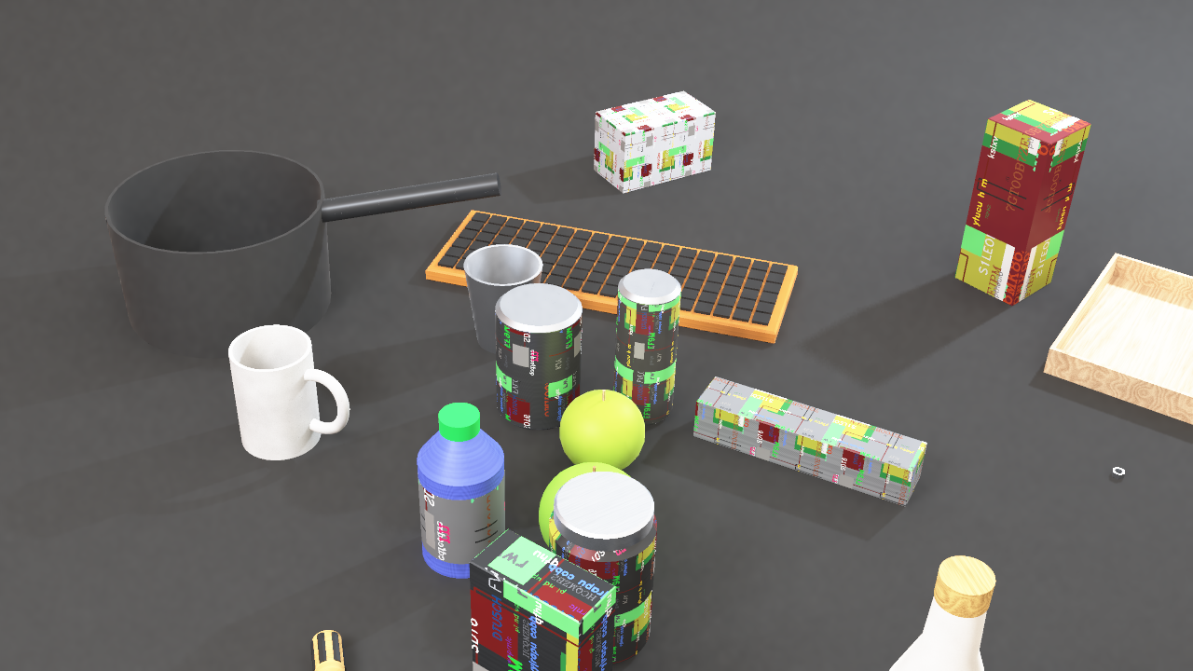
Give me the range from the camera to the can located at 647,341.
(1) 1.8 meters (2) 0.5 meters (3) 1.2 meters (4) 0.7 meters
Answer: 3
Estimate the camera's range to the spot at 1054,225.
(1) 0.8 meters (2) 1.4 meters (3) 2.4 meters
Answer: 2
Need to know the nearer one: the spot at 604,409 or the pot located at 235,216.
(1) the spot at 604,409 (2) the pot located at 235,216
Answer: 1
